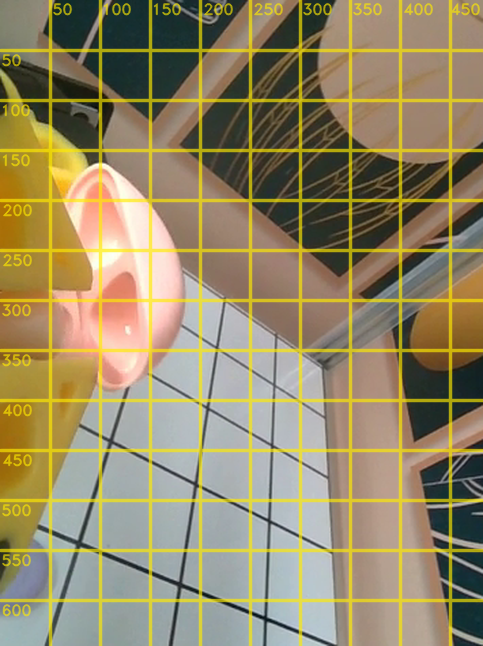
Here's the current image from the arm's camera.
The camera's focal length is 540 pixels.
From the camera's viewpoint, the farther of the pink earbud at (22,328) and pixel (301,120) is pixel (301,120).
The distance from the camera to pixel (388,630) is 55.5 centimeters.
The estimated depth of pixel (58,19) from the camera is 61.8 centimeters.
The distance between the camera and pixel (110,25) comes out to 61.9 centimeters.
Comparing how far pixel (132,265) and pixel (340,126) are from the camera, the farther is pixel (340,126).
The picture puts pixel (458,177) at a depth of 70.5 centimeters.
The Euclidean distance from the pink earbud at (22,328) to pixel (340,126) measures 66.1 centimeters.
